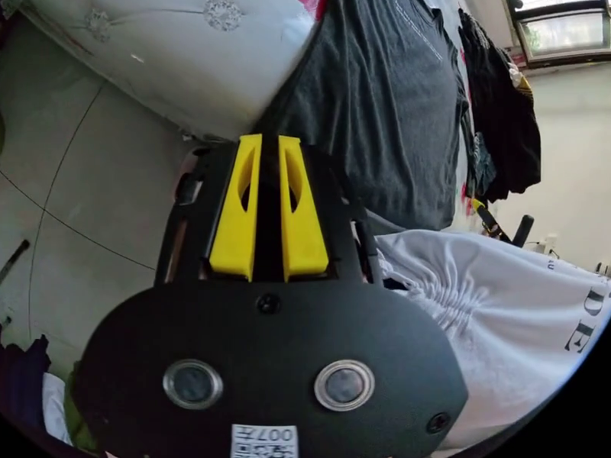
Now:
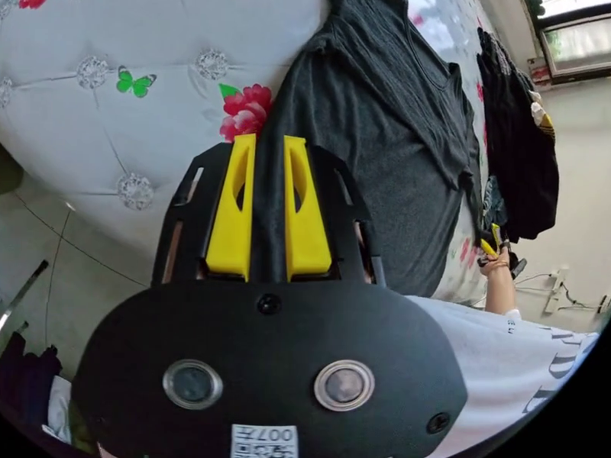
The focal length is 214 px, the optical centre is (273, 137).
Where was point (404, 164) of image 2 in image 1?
[417, 74]
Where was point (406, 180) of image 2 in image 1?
[420, 89]
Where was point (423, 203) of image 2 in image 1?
[433, 117]
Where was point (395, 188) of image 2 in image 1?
[413, 90]
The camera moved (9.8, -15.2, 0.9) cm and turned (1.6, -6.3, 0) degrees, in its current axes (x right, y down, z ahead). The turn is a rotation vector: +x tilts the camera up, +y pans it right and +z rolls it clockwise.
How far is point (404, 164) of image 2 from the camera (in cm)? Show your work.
In image 1: (417, 74)
Lens distortion: too large to triangulate
Depth: about 30.2 cm
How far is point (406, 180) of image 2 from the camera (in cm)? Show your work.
In image 1: (420, 89)
Lens distortion: too large to triangulate
Depth: about 30.5 cm
